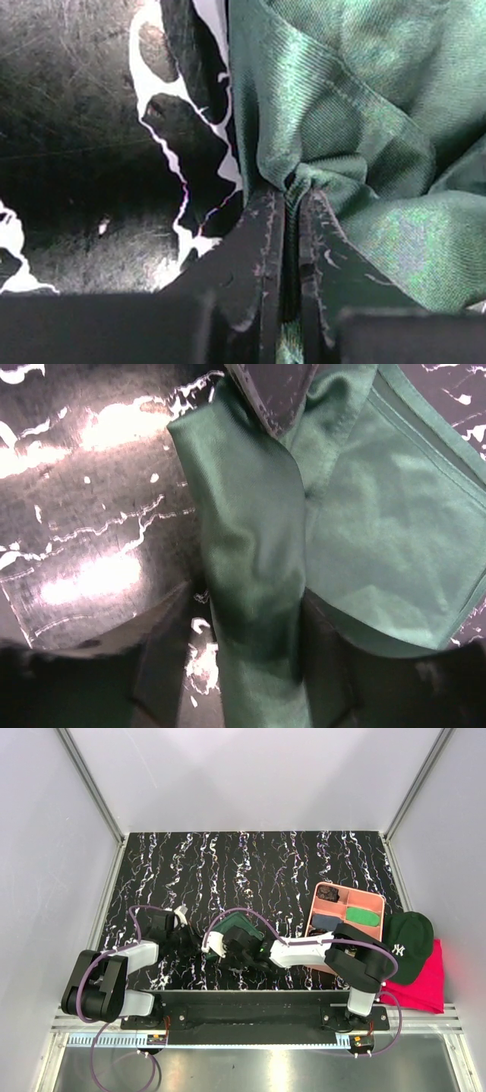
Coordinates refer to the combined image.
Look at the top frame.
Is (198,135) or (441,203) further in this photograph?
(441,203)

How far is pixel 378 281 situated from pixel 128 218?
6.3 centimetres

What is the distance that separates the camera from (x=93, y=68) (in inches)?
4.38

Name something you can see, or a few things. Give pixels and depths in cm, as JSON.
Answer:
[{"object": "napkin", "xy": [439, 11], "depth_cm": 17.4}]

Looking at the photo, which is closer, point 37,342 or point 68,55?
point 37,342

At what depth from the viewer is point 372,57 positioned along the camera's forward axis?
0.534 feet

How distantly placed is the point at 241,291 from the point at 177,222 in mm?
58

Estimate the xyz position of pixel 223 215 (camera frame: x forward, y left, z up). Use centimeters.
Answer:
(15.1, 0.5, -0.8)

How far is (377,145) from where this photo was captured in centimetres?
17.7

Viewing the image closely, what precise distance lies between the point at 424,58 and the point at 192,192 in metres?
0.088

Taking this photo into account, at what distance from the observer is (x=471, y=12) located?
185 millimetres

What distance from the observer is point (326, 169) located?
0.520ft

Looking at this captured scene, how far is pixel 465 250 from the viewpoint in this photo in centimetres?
18.1

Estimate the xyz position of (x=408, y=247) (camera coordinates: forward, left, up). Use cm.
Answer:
(16.8, -4.8, -1.9)

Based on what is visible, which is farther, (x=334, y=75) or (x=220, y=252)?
(x=334, y=75)

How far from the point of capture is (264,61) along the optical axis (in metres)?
0.131

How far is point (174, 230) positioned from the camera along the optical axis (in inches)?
5.59

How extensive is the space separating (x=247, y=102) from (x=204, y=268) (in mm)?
53
